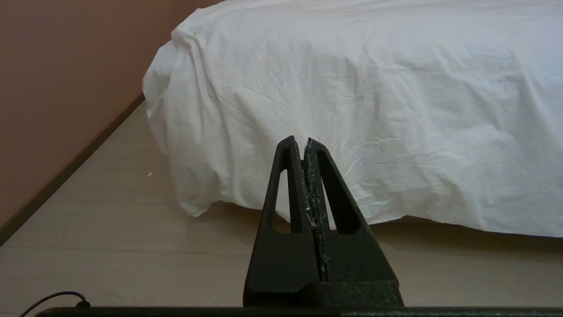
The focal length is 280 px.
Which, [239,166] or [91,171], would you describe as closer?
[239,166]

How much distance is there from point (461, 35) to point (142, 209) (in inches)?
41.28

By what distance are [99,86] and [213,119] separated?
3.439 feet

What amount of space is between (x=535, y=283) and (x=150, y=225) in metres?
1.134

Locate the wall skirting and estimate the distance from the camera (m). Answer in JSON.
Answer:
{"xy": [66, 176], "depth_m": 1.142}

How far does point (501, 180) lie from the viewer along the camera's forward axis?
596mm

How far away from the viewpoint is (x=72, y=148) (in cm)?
118.1

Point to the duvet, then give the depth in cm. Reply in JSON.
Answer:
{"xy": [360, 96], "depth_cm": 57.2}

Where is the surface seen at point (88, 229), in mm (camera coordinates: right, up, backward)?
(-645, -233, -936)

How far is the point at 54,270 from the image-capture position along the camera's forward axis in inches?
32.24

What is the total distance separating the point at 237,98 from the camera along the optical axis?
587 mm

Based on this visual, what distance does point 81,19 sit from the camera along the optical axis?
4.004 feet

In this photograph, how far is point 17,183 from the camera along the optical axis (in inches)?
37.54

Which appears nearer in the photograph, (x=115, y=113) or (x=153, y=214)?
(x=153, y=214)

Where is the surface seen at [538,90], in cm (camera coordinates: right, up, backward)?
(48.2, 12.9, -53.1)

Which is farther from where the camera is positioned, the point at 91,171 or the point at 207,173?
the point at 91,171

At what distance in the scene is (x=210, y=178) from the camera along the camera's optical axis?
67.6cm

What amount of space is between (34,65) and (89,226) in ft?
1.992

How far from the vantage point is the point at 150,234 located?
915mm
